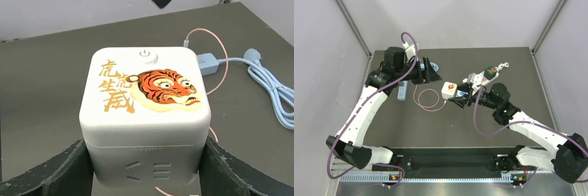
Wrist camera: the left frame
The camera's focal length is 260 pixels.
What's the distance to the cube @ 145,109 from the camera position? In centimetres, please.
10.4 centimetres

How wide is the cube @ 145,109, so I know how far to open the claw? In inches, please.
2.1 inches

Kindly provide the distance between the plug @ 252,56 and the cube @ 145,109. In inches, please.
21.5 inches

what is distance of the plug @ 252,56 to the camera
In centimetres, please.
58.8 centimetres

